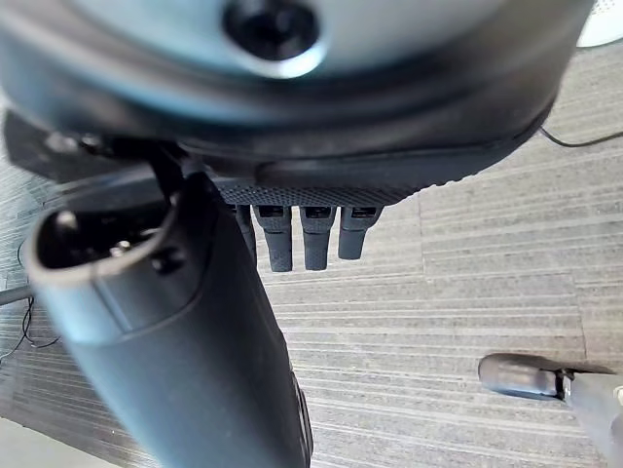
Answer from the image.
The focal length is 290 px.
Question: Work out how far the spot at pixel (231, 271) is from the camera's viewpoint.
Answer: The depth is 0.066 m.

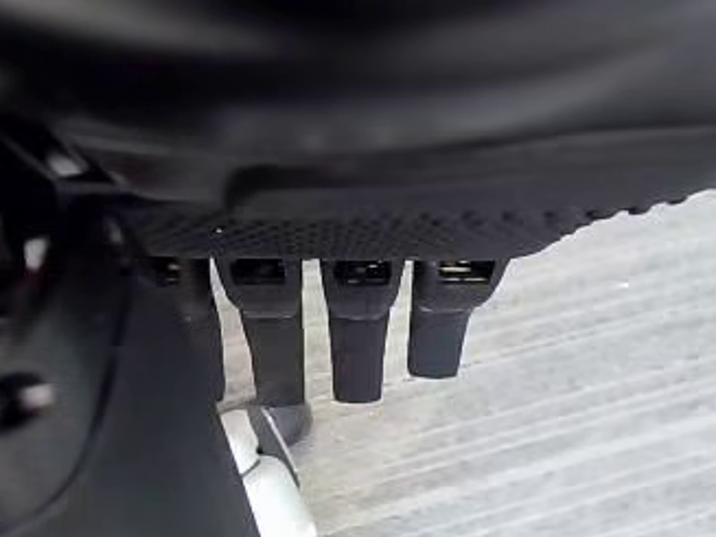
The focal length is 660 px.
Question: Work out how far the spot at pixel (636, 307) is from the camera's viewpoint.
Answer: The depth is 0.608 m.

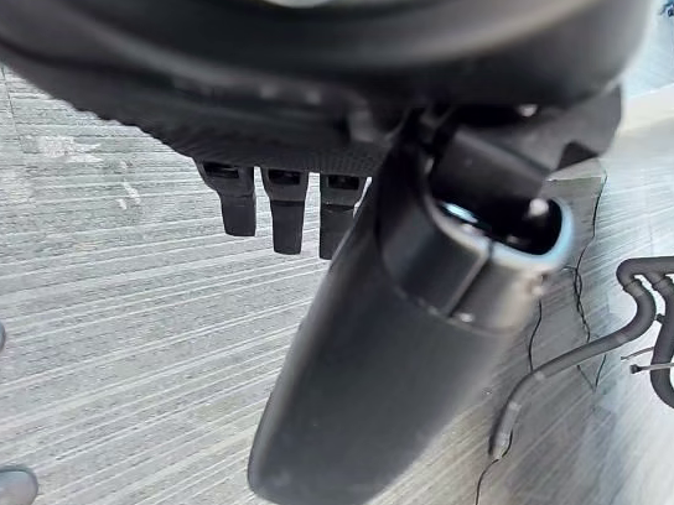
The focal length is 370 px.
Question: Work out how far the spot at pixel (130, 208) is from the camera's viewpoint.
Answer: The depth is 0.563 m.

